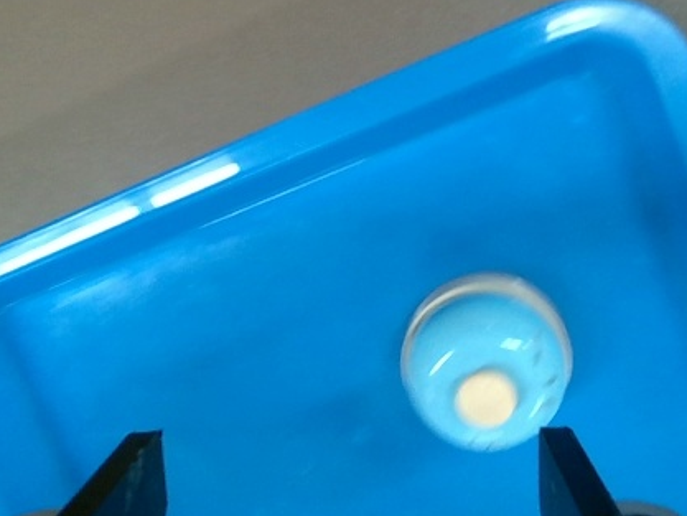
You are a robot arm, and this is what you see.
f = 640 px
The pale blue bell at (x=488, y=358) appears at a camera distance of 22 centimeters.
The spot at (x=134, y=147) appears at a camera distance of 27 centimeters.
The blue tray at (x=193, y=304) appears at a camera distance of 28 centimeters.
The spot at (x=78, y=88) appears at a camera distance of 27 centimeters.
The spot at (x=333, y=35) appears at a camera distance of 24 centimeters.
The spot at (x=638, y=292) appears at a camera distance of 24 centimeters.
